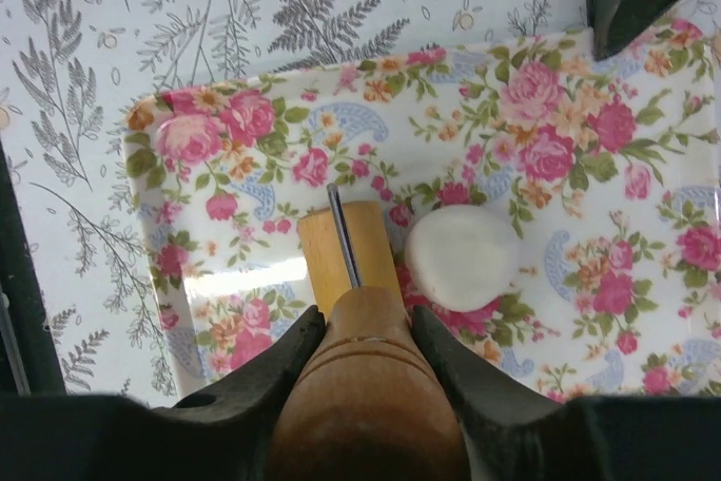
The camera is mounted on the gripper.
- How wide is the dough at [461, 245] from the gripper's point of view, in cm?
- about 5.8 cm
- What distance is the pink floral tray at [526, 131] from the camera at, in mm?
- about 241 mm
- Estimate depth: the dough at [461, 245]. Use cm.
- about 23.2 cm
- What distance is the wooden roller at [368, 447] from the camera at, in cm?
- about 6.8 cm
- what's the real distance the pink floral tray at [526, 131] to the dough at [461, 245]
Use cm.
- about 7.2 cm
